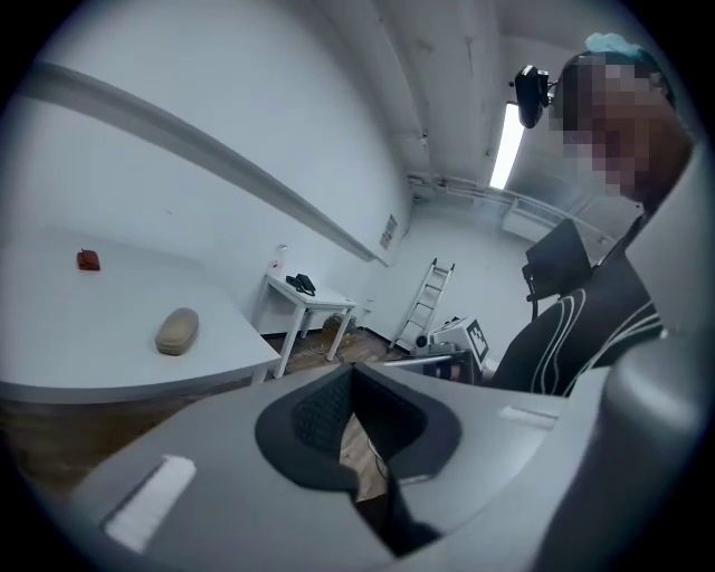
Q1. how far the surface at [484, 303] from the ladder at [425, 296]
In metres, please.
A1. 1.05 metres

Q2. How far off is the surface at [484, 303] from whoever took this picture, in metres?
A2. 2.49 metres

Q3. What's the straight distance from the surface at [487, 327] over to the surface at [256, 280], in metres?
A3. 3.35 metres

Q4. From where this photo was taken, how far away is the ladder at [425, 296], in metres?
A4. 2.93 metres

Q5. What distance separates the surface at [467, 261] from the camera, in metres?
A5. 2.70 metres

